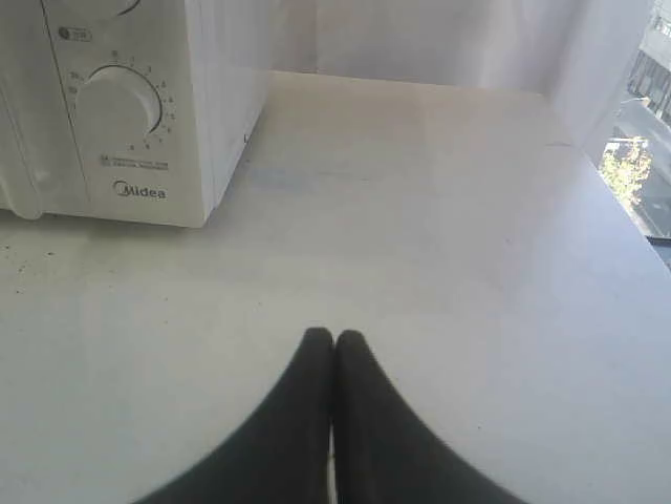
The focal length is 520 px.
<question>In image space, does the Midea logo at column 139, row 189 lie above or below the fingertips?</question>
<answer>above</answer>
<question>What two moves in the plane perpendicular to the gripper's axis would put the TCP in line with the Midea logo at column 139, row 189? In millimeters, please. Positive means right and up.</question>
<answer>(-130, -27)</answer>
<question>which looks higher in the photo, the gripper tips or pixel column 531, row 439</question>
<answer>the gripper tips</answer>
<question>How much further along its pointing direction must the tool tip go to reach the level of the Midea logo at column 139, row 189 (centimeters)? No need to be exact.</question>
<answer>24</answer>
